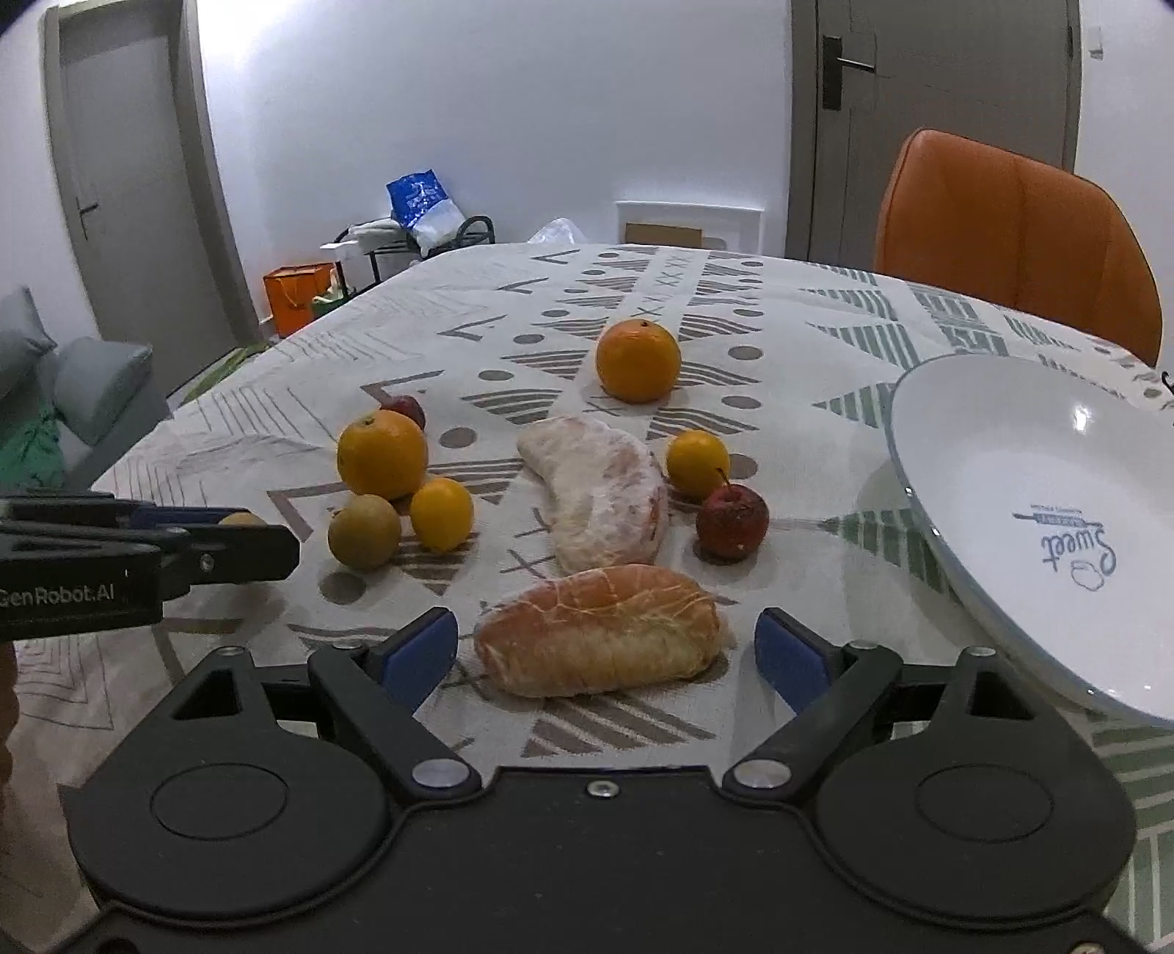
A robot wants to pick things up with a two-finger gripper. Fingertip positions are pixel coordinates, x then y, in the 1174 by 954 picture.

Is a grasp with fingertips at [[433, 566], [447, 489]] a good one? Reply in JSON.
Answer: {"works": true}

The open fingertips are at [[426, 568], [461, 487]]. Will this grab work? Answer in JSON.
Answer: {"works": true}

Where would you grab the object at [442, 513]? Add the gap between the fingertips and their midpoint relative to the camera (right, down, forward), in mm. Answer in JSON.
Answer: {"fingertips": [[409, 575], [473, 479]], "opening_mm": 52, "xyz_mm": [-59, 14, 196]}

